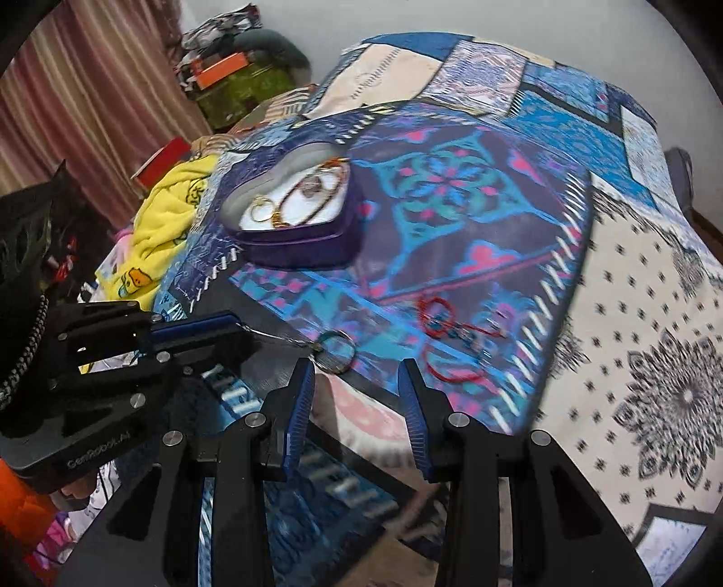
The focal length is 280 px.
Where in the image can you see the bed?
(633, 294)

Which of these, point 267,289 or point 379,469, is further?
point 267,289

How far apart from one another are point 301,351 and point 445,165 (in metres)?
0.156

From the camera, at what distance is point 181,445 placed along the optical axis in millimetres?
60

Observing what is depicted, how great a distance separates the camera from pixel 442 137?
18.8 centimetres

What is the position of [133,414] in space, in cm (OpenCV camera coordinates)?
(-7.6, 4.0, 6.8)

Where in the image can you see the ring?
(335,352)

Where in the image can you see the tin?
[298,217]

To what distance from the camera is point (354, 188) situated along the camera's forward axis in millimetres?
157

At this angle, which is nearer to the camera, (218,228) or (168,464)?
(168,464)

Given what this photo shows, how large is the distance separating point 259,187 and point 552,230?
202 millimetres

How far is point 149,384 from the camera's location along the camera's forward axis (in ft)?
0.287

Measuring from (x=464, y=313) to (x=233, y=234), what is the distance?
145mm

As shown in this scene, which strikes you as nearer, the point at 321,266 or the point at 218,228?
the point at 321,266

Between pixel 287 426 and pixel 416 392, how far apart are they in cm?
4.5

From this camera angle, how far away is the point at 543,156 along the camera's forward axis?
162mm

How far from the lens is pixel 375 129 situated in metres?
0.218

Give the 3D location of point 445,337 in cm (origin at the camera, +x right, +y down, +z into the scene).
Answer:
(4.7, 1.9, 13.5)

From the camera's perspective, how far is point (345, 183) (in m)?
0.153

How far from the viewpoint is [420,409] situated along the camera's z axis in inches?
3.27
